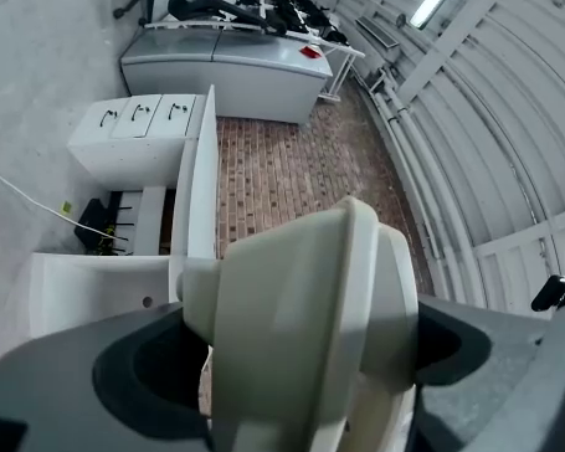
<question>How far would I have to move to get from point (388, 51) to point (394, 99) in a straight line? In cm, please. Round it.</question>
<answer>Approximately 84 centimetres.</answer>
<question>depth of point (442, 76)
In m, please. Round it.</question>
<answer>Approximately 1.21 metres.</answer>
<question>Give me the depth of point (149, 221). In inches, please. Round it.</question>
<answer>Approximately 38 inches.</answer>
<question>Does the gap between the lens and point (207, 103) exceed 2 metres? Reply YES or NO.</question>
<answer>NO.</answer>
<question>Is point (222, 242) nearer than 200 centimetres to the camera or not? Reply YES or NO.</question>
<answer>YES.</answer>
